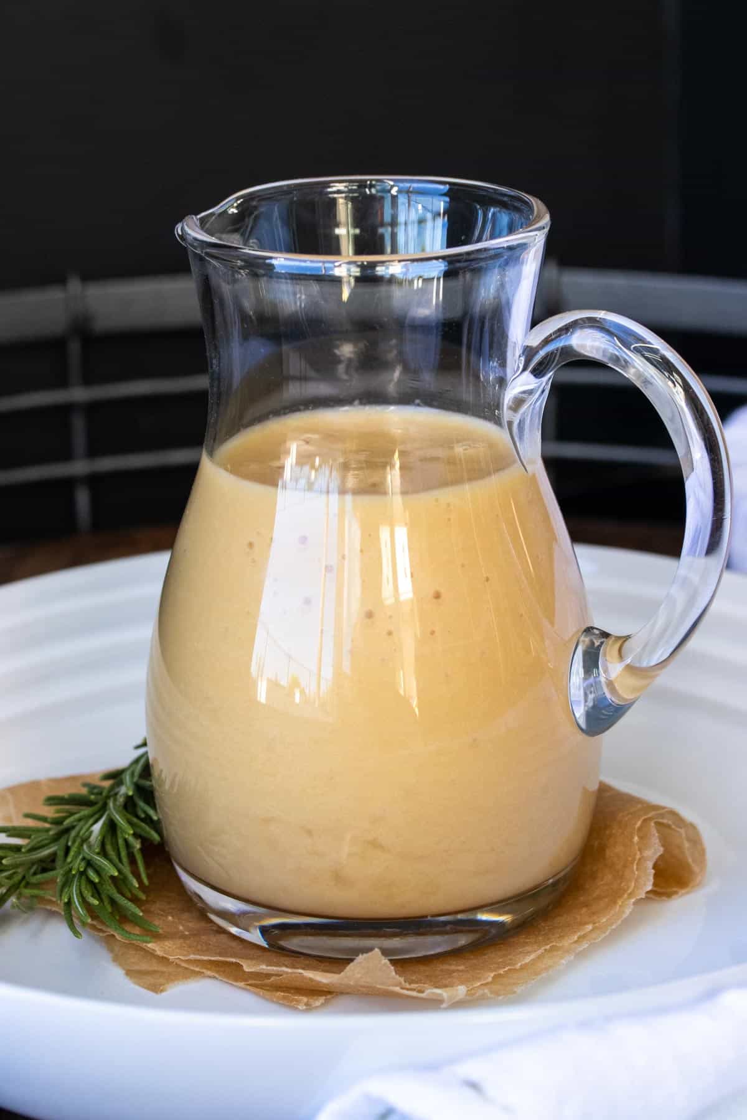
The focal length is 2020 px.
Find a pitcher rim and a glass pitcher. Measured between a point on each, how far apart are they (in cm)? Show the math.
Pitcher rim: at (266, 256), depth ≈ 33.2 cm
Glass pitcher: at (393, 574), depth ≈ 33.8 cm
Gap across the image ≈ 5.6 cm
Depth gap = 33.8 − 33.2 = 0.6 cm
Distance = √(gap across the image² + depth gap²) = √(5.6² + 0.6²) = 5.6 cm
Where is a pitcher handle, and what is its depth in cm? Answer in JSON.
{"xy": [706, 496], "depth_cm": 34.1}
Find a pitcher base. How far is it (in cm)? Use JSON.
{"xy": [372, 931], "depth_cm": 34.9}
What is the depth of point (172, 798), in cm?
36.4
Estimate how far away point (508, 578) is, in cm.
34.8
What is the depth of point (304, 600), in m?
0.341
